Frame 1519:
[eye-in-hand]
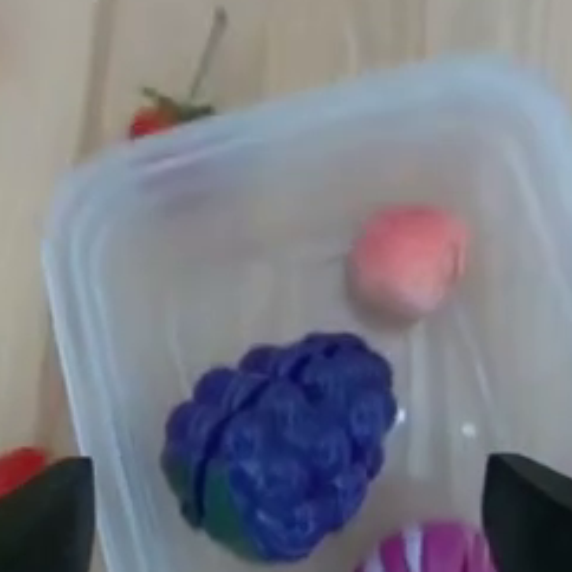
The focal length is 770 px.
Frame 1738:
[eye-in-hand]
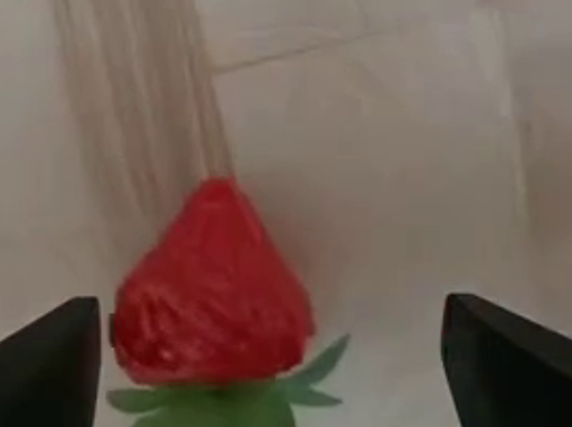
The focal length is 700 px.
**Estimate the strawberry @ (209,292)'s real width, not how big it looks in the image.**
29 mm.

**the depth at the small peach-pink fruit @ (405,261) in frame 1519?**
190 mm.

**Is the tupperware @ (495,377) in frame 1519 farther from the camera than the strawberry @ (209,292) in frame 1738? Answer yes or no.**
Yes.

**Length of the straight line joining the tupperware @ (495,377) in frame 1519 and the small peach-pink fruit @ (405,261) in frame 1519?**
48 mm.

